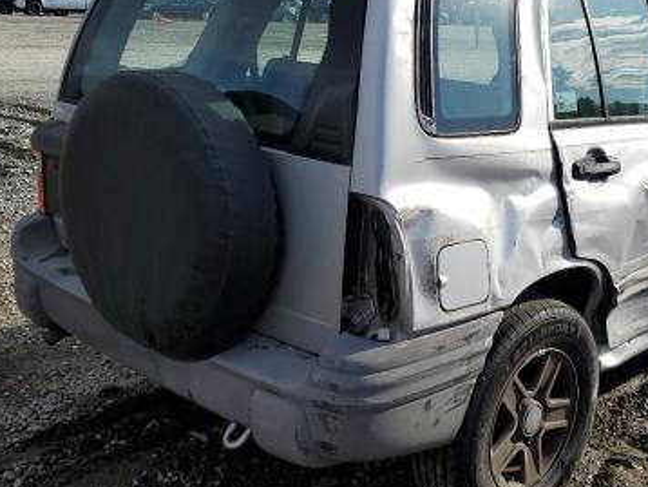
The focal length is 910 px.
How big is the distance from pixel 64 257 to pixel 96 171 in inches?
32.7

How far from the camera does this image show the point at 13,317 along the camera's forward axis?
485 cm

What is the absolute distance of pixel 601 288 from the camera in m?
3.20

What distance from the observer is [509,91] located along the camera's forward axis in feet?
9.29

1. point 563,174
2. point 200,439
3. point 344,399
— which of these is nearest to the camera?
point 344,399

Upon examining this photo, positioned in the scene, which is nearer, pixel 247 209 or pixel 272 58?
pixel 247 209

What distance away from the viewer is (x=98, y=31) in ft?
11.5

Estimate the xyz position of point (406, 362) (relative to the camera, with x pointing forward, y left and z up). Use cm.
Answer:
(251, -23, -33)

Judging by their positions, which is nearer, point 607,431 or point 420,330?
point 420,330

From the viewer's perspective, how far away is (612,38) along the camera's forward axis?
3.29 meters

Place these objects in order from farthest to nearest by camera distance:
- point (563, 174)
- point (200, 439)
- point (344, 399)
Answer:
point (200, 439) → point (563, 174) → point (344, 399)

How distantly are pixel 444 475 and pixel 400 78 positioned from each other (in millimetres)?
1208

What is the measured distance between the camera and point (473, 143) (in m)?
2.65

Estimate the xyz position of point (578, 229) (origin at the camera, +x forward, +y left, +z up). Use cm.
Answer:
(295, -84, 5)

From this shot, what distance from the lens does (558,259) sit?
2898 millimetres

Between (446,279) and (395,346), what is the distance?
24 cm

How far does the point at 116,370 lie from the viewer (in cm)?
421

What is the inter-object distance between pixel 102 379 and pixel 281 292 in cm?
174

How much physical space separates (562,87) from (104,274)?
1.60m

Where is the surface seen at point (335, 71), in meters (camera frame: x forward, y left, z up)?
(2.61, -0.03, 0.49)

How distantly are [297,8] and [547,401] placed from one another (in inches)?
60.6

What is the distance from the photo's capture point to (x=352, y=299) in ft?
8.37
